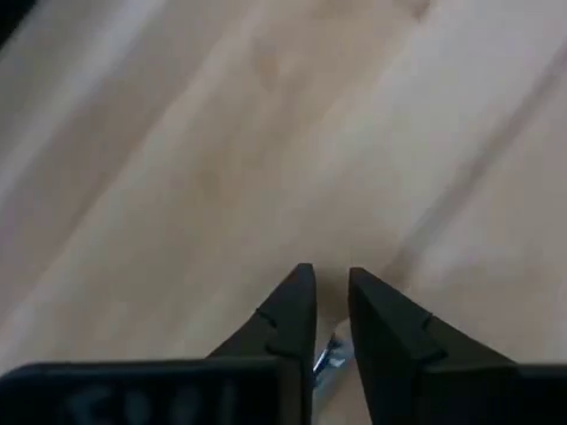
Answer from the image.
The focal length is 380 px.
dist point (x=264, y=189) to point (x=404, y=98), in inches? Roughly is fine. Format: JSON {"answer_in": 2}
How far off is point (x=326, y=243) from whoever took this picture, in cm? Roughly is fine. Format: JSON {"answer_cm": 11}
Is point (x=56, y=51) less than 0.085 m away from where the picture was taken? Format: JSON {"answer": false}
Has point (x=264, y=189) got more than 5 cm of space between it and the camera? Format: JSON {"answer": true}
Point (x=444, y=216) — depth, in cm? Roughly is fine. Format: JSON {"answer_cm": 11}
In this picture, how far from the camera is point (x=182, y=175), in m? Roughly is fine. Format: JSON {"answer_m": 0.12}
